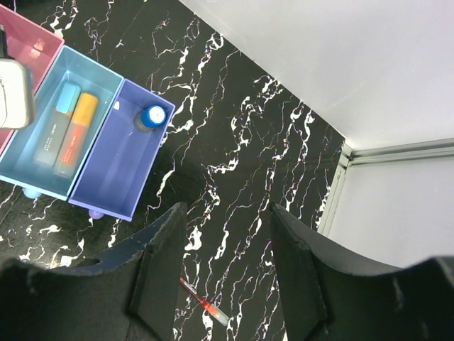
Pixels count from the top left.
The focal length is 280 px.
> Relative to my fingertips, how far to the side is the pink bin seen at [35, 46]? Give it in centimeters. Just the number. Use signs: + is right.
-24.8
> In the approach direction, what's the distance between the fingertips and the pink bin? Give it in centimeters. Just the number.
27.4
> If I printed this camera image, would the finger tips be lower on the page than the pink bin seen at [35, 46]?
yes
